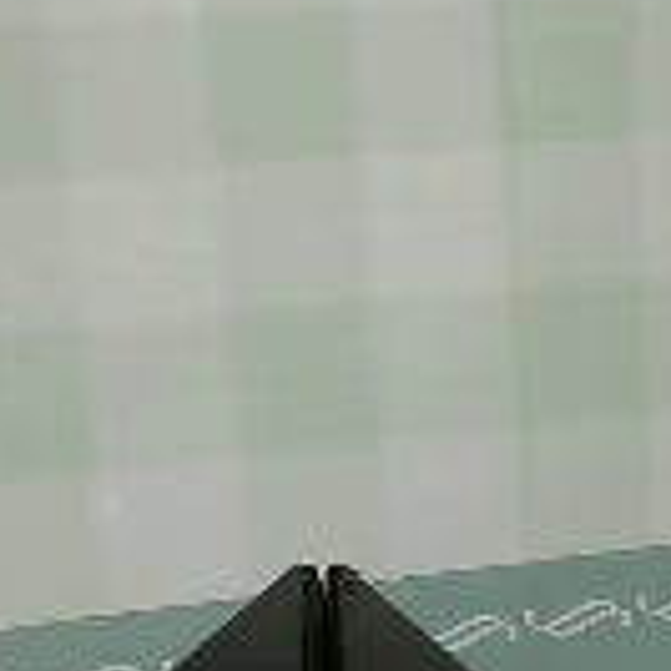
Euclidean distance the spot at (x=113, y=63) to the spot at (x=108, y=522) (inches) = 5
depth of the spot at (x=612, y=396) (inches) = 13
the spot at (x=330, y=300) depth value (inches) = 13
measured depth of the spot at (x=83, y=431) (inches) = 13
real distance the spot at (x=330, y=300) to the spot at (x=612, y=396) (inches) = 3
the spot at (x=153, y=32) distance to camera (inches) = 13
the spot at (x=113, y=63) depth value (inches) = 12
